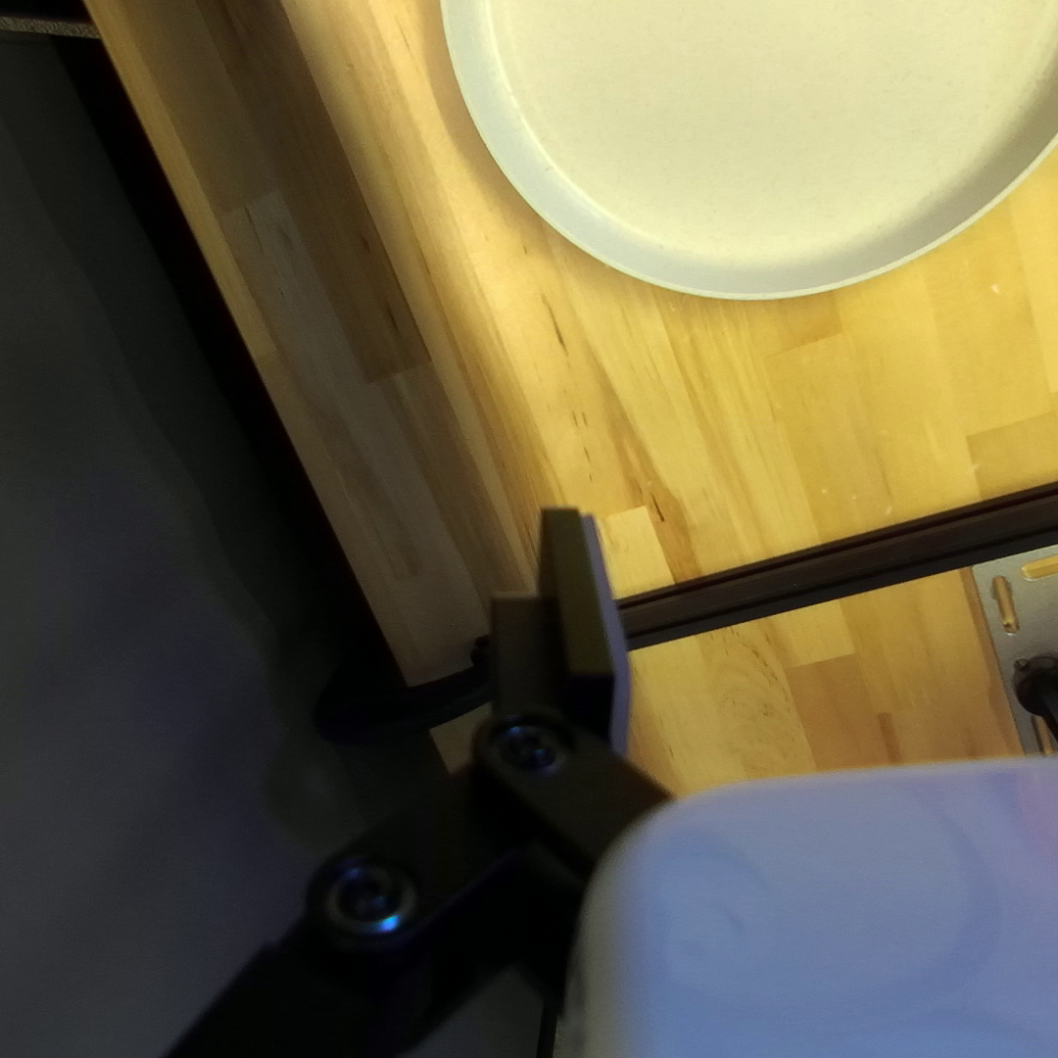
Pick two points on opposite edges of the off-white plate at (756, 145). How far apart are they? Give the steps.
Real size ≈ 21.4 cm
Edges: (490, 149), (1048, 149)
Size in the image = 1048 - 490 = 558 px
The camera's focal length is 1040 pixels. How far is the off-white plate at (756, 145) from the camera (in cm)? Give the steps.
Distance = focal length * real size / size in the image = 1040 * 21.4 / 558 = 39.9 cm
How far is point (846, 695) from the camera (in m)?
0.509
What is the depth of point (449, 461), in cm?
50.3
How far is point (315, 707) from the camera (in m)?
0.607
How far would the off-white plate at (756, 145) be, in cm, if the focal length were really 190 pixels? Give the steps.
Distance = focal length * real size / size in the image = 190 * 21.4 / 558 = 7.3 cm
